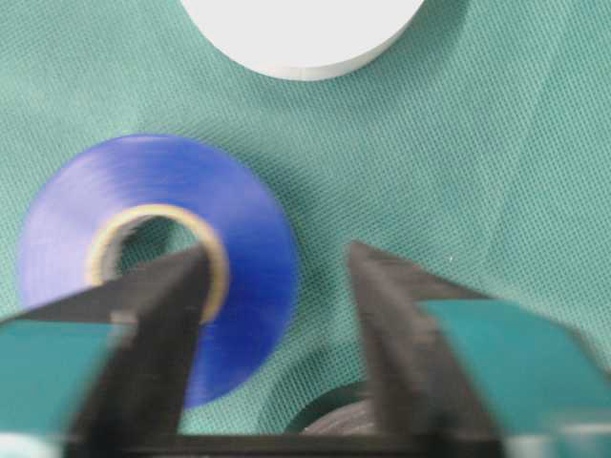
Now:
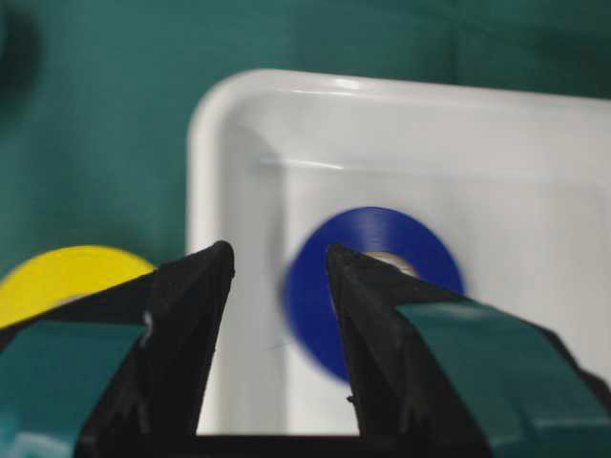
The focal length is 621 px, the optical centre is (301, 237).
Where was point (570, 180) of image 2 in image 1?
out of view
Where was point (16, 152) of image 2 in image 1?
out of view
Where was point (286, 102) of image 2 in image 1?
out of view
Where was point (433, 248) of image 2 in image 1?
out of view
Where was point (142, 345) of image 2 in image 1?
on the gripper
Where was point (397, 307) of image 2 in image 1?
on the gripper
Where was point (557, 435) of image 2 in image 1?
on the gripper
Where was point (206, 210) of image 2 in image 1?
out of view
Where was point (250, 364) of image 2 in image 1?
out of view
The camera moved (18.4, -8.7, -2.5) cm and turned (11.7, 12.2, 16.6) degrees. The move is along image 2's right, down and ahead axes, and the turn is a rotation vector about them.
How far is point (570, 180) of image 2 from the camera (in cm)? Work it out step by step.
In image 1: out of view, so can't triangulate
Estimated depth ≈ 29.7 cm
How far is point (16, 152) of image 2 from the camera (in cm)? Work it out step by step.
In image 1: out of view, so can't triangulate
Estimated depth ≈ 25.6 cm
